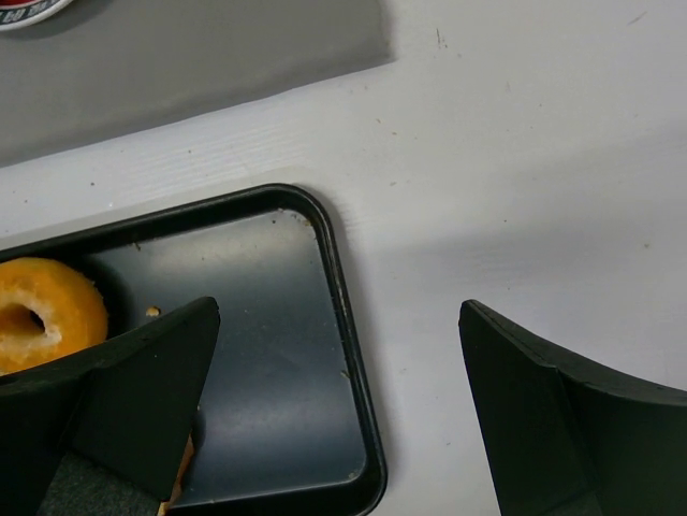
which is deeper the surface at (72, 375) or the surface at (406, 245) the surface at (406, 245)
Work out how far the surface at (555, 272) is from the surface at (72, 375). 27.9cm
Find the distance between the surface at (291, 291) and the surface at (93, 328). 14.1cm
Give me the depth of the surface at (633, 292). 27.9cm
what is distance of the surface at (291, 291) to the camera 30.3cm
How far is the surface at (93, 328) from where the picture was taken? 29.3cm
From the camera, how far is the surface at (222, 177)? 30.1cm
